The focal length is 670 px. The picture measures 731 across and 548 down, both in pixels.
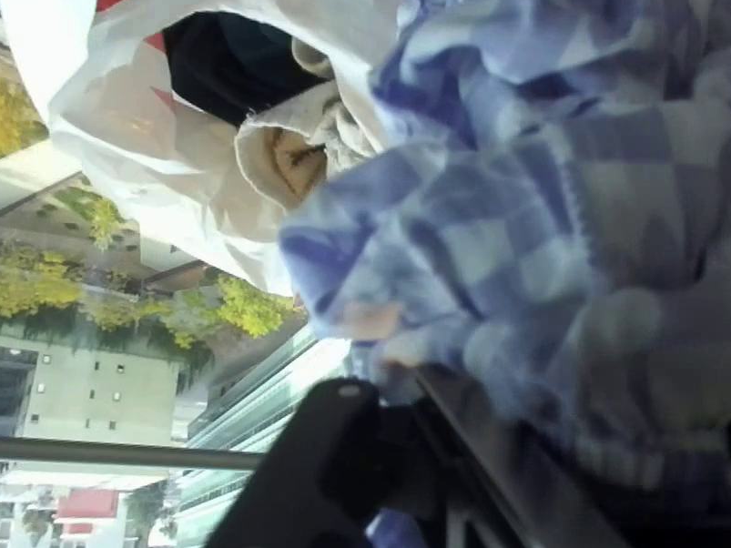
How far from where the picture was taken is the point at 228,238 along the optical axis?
18.25 inches

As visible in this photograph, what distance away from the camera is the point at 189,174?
1.485 ft

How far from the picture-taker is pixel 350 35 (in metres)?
0.326

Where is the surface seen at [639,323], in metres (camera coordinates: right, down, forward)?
(0.039, 0.007, 0.091)

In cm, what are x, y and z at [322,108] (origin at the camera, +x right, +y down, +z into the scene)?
(-2.4, -9.6, 39.3)

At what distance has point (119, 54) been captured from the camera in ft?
1.282

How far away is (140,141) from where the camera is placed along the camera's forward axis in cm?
43.4

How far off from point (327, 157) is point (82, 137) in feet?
0.482

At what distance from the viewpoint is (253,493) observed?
9.8 centimetres

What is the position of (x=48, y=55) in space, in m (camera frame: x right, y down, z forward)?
(-0.224, -0.156, 0.511)

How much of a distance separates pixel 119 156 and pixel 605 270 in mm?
391

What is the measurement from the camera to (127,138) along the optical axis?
429mm

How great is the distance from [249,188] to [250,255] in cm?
4.8

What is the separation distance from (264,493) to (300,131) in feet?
1.085

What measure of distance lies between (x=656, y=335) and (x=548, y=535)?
3.2cm

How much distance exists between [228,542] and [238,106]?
0.365m

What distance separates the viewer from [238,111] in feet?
1.404

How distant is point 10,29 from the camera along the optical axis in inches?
19.45
